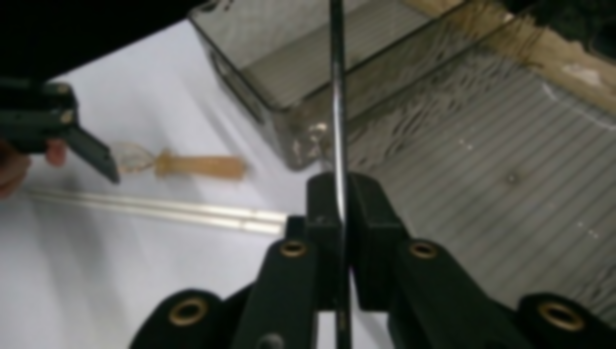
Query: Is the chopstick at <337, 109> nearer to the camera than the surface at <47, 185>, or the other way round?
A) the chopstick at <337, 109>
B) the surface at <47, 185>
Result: A
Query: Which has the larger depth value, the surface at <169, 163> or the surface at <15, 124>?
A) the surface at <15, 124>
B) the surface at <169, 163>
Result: B
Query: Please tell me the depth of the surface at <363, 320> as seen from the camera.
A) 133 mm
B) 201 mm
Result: B
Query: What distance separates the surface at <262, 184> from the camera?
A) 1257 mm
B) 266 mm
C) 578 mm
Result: B
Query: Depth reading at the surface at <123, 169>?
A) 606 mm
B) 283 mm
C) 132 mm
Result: B
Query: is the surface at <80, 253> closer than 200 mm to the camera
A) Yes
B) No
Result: B
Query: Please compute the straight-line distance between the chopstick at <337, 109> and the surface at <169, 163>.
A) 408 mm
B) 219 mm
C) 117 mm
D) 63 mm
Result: B
